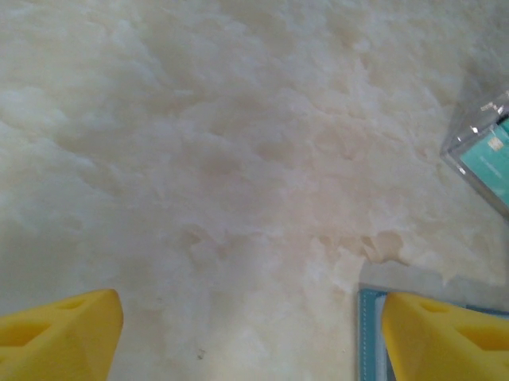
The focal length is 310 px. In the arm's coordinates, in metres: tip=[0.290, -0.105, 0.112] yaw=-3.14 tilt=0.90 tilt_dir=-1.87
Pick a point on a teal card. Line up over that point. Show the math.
Teal card: pixel (487, 159)
Going straight down, the gripper lands at: (189, 312)
Gap right in the image ≈ 0.256 m
Gap up in the image ≈ 0.135 m
Image right, in the arm's axes = (cos(yaw), sin(yaw)) = (cos(-3.14), sin(-3.14)) = (-1.000, -0.002)
Image up, in the arm's axes = (-sin(yaw), cos(yaw)) = (0.002, -1.000)
Move = gap right * image right + gap up * image up = 0.256 * (-1.000, -0.002) + 0.135 * (0.002, -1.000) = (-0.256, -0.136) m
Target = tip + move = (0.290, -0.105) + (-0.256, -0.136) = (0.034, -0.241) m
Distance to move = sqrt((-0.256)^2 + (-0.136)^2) = 0.290 m
Lined up before moving (within 0.02 m)? 0.290 >= 0.02, so no
